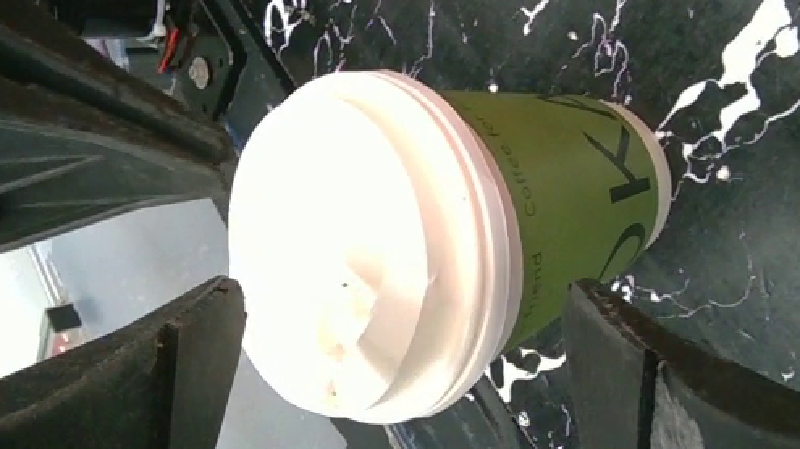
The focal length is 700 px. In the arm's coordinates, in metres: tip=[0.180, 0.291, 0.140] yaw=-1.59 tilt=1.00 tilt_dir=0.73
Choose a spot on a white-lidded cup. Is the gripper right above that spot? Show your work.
White-lidded cup: at (411, 238)
Where the gripper would land: (409, 288)
Error right in the picture ≈ 0.000 m
Error up in the picture ≈ 0.011 m
Picture right, in the arm's axes = (cos(yaw), sin(yaw)) = (cos(-1.59), sin(-1.59)) = (-0.019, -1.000)
Picture up, in the arm's axes = (-sin(yaw), cos(yaw)) = (1.000, -0.019)
Move = error right × picture right + error up × picture up = 0.000 × (-0.019, -1.000) + 0.011 × (1.000, -0.019) = (0.011, 0.000) m
Goal = tip + move = (0.180, 0.291) + (0.011, 0.000) = (0.191, 0.291) m
Length of the move = √(0.011² + 0.000²) = 0.011 m
Lined up (within 0.02 m)? 0.011 < 0.02, so yes
